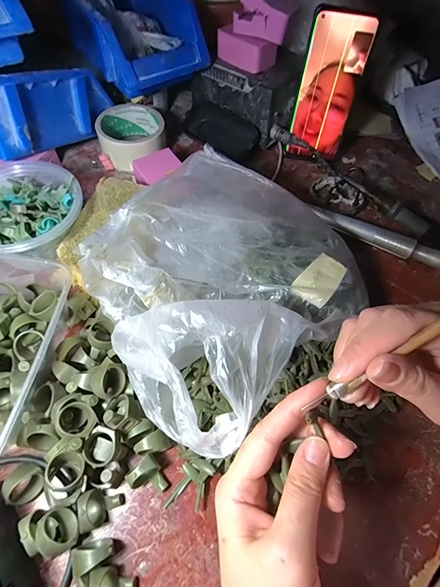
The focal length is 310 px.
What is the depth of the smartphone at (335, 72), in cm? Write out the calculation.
Edges: (350, 10), (315, 149)
Actual span across the line of sight ≈ 17.9 cm
Span in the image = √((350 - 315)² + (149 - 10)²) = 143 px
Depth = focal length × actual span / span in the image = 310 × 17.9 / 143 = 38.8 cm
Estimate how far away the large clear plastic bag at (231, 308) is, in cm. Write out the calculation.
Edges: (323, 220), (146, 415)
Actual span across the line of sight ≈ 23.2 cm
Span in the image = √((323 - 146)² + (415 - 220)²) = 263 px
Depth = focal length × actual span / span in the image = 310 × 23.2 / 263 = 27.3 cm
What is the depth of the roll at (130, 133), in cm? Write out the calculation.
Edges: (97, 136), (166, 136)
Actual span across the line of sight ≈ 9.3 cm
Span in the image = 166 - 97 = 69 px
Depth = focal length × actual span / span in the image = 310 × 9.3 / 69 = 41.8 cm
